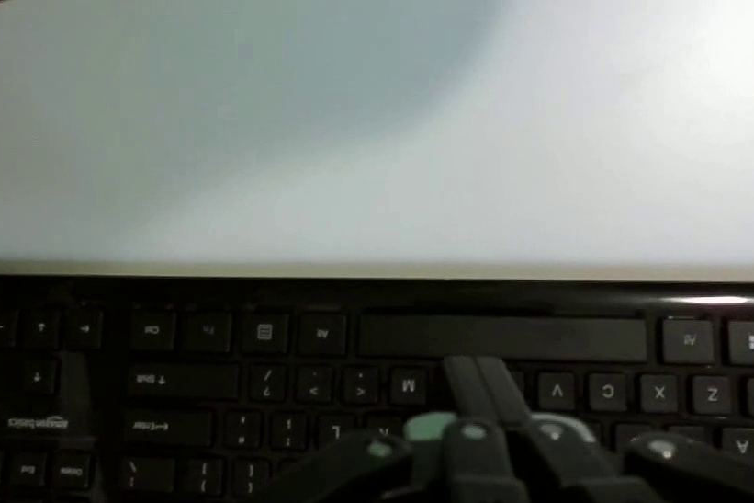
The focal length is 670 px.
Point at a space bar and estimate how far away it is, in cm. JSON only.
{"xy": [501, 337], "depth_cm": 26.5}
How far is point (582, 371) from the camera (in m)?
0.261
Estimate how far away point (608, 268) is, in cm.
27.8
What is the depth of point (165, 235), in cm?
30.3
